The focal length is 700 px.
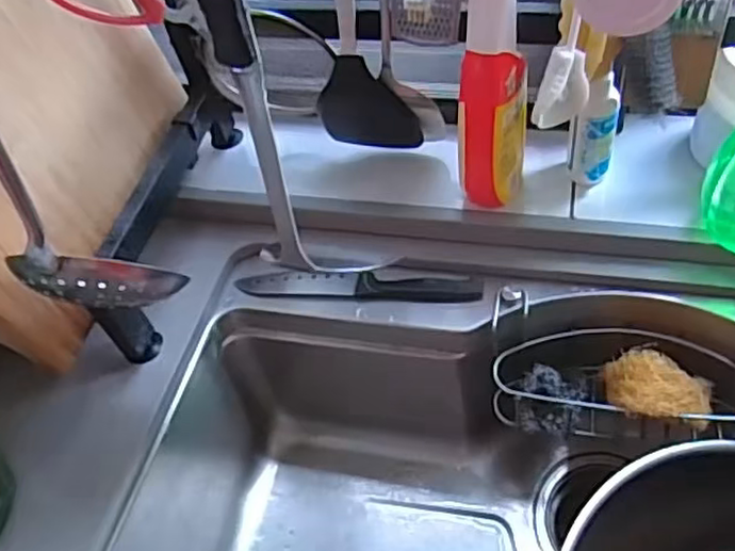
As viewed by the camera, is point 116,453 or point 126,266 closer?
point 126,266

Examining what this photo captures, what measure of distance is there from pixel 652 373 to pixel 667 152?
0.220 meters

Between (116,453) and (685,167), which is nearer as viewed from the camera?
(116,453)

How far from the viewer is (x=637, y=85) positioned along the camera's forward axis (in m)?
0.517

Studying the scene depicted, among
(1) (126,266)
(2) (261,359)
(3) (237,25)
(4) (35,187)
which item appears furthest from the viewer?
(2) (261,359)

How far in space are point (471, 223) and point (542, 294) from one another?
92 millimetres

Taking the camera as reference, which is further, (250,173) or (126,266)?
(250,173)

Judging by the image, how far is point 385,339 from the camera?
626mm

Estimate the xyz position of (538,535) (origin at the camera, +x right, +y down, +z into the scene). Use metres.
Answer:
(0.169, 0.255, 0.692)

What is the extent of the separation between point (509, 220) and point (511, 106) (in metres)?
0.119

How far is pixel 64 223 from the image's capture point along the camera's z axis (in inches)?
22.17

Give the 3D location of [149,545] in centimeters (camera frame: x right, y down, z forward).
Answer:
(-17.3, 21.6, 59.4)

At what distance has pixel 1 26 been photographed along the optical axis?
50.9 cm

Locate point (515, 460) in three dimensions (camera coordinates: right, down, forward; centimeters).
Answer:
(16.3, 20.2, 76.8)

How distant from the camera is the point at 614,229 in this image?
60.5 centimetres

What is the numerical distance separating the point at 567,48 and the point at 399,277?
25.7 cm

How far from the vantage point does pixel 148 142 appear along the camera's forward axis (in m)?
0.650

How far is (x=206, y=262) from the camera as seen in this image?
0.696 m

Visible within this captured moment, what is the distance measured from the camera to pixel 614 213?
664 mm

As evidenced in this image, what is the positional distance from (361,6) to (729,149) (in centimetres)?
31.6

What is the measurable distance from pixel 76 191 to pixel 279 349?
10.38 inches

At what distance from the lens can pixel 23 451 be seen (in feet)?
1.892

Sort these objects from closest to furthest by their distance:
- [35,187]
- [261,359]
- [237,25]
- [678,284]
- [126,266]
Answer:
[237,25], [126,266], [35,187], [678,284], [261,359]
